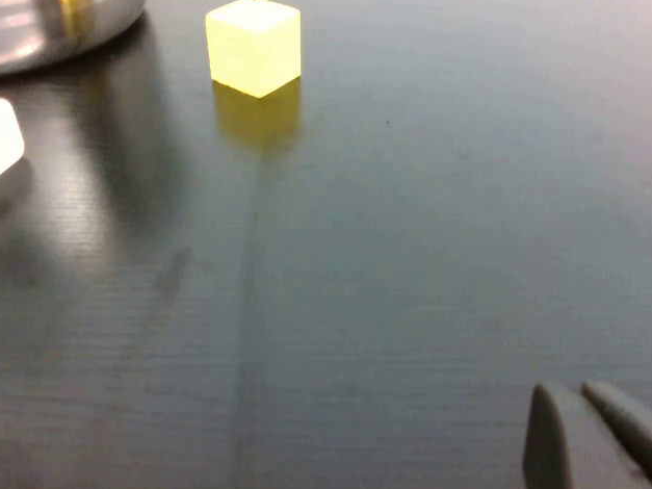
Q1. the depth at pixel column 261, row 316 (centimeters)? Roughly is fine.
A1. About 26 cm.

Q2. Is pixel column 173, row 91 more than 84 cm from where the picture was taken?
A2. No.

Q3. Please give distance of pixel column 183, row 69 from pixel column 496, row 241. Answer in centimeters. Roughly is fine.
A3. About 23 cm.

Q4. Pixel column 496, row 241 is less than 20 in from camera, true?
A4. Yes.

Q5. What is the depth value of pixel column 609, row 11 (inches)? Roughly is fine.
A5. About 22 in.

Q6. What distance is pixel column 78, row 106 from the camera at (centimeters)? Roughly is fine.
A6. About 37 cm.

